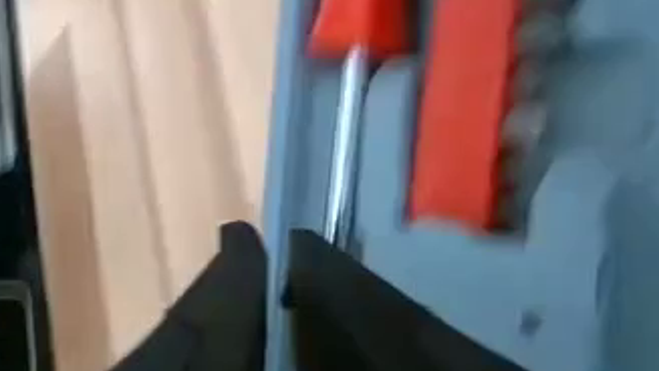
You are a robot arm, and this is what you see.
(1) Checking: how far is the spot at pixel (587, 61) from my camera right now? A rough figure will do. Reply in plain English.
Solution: It's roughly 0.12 m from the lens.
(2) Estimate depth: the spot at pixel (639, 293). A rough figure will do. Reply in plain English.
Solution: I'd say 0.11 m.
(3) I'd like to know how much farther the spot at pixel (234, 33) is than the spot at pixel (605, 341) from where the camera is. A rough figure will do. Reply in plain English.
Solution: By about 0.08 m.
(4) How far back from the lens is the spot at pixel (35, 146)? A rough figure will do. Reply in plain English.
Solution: About 0.29 m.
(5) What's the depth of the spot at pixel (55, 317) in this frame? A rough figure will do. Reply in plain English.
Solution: About 0.27 m.
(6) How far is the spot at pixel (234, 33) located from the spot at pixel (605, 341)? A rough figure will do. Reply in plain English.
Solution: approx 0.13 m
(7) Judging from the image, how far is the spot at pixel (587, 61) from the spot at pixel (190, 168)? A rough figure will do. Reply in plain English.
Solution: Around 0.13 m, point to point.
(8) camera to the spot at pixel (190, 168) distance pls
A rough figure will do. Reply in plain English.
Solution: Around 0.21 m.
